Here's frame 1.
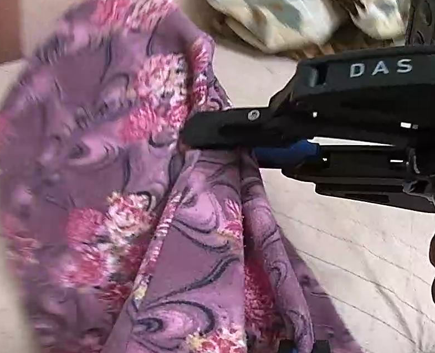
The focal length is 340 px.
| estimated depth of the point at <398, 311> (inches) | 10.0 |
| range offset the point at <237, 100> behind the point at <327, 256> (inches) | 6.6 |
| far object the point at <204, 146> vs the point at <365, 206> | point at <365, 206> |
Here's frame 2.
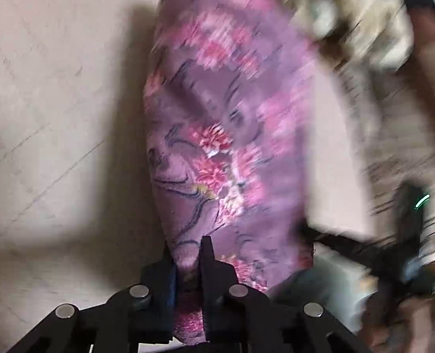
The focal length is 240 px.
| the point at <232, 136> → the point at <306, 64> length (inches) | 5.6 |
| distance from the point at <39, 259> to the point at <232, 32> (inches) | 7.3 |
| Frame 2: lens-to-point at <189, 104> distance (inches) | 4.8 |
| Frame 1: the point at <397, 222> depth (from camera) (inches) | 13.0 |
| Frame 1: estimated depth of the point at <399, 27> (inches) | 19.1 |
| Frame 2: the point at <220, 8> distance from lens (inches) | 5.6 |
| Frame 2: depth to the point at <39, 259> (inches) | 3.9 |
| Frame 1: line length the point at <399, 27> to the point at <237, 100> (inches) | 12.2 |
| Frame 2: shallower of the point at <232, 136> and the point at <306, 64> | point at <232, 136> |
